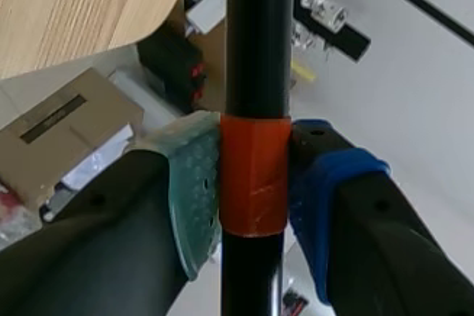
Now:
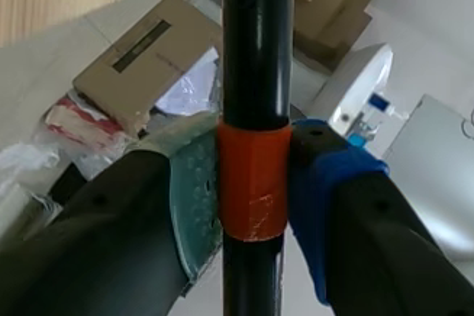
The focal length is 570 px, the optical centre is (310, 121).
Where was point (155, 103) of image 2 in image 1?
[62, 178]
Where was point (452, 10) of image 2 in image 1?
[366, 107]
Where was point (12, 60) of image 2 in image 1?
out of view
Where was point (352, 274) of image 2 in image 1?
on the gripper
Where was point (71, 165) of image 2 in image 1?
out of view
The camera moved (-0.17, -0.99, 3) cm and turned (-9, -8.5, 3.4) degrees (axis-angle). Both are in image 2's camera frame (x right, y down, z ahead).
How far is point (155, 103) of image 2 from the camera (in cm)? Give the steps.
Same point in image 1: (62, 178)
Lens distortion: small
Corrected for the turn = (62, 178) rotated by (9, 8.5, -3.4) degrees = (159, 99)
Disparity in x = 159 − 155 = 4 px, too small to triangulate
Depth ≈ 181.2 cm
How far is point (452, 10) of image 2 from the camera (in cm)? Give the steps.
Same point in image 1: (366, 107)
Lens distortion: small
Corrected for the turn = (366, 107) rotated by (9, 8.5, -3.4) degrees = (451, 9)
Disparity in x = 451 − 452 = -1 px, too small to triangulate
Depth ≈ 214.2 cm
